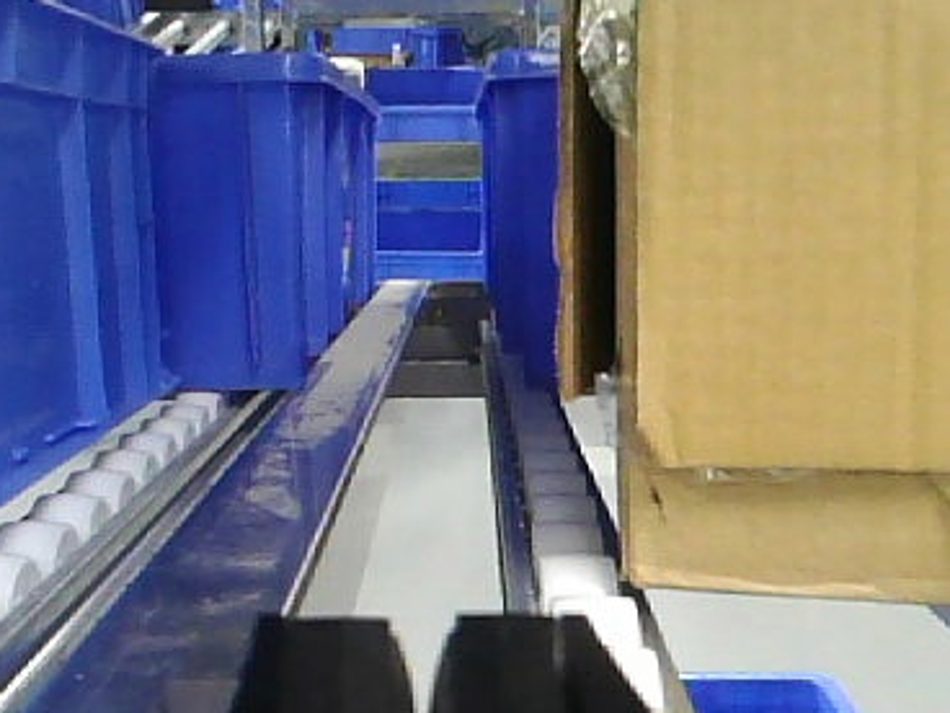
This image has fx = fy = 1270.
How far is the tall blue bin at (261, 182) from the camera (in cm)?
62.9
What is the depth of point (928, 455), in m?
0.320
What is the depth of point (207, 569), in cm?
41.0
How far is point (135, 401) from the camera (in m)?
0.576
